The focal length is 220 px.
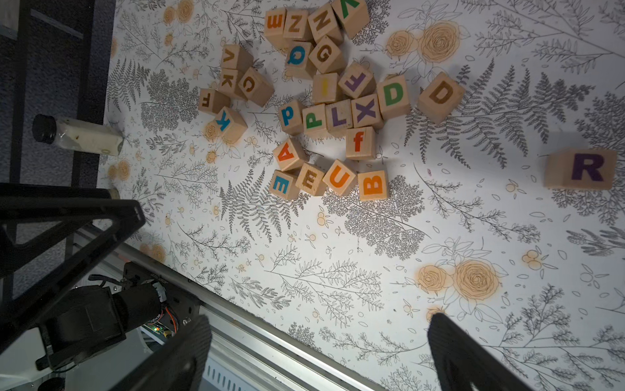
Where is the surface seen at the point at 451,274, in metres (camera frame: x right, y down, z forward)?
(0.149, 0.079, 0.237)

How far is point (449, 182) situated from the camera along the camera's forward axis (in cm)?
23.8

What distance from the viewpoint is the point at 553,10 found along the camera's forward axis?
0.672 ft

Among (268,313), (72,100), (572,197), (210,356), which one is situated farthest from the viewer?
(72,100)

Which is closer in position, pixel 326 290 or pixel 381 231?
pixel 381 231

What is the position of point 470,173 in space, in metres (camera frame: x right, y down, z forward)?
(0.164, -0.021, 0.230)

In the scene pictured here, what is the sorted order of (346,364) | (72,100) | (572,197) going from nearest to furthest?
(572,197) < (346,364) < (72,100)

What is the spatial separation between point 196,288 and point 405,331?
33.1cm

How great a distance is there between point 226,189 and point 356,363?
0.290 m

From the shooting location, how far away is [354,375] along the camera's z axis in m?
0.279

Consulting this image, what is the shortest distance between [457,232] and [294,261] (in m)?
0.201

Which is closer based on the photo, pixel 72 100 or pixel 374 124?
pixel 374 124

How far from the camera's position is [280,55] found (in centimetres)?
31.8

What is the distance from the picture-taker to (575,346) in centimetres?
19.8

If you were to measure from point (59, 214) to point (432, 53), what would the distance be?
1.059 feet

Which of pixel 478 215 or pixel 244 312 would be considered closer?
pixel 478 215

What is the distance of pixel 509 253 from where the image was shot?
0.713 feet

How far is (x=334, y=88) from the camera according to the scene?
257 mm

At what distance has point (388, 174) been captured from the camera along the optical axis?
0.262 metres

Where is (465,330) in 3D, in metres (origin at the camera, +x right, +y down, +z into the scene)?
(0.161, 0.133, 0.232)

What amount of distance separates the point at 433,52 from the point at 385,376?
1.144ft

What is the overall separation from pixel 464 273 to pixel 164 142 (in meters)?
0.492

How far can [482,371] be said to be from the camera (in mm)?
66
